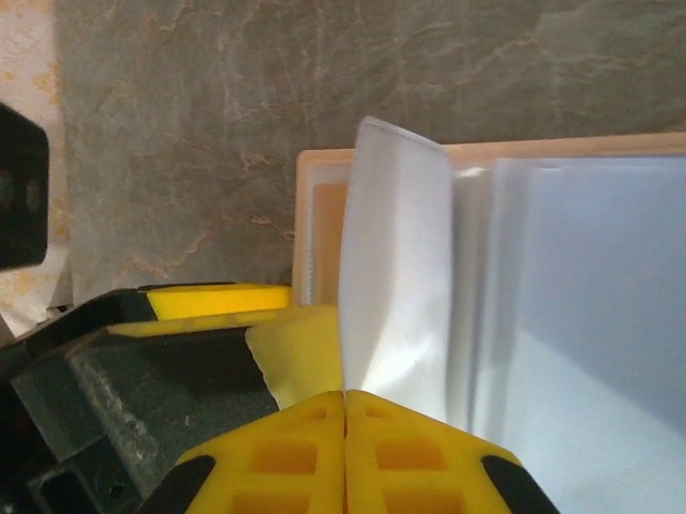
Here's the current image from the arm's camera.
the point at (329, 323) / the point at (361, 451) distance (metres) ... 0.050
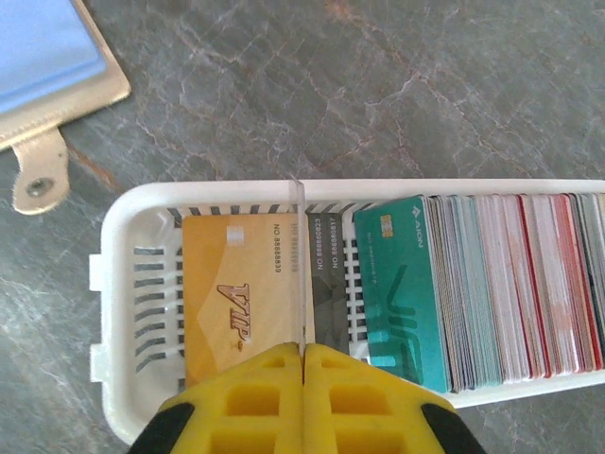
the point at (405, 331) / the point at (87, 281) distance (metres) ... 0.156
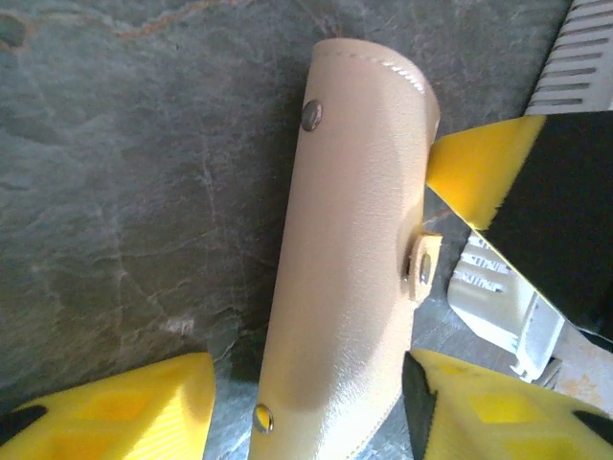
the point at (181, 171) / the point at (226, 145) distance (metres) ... 0.012
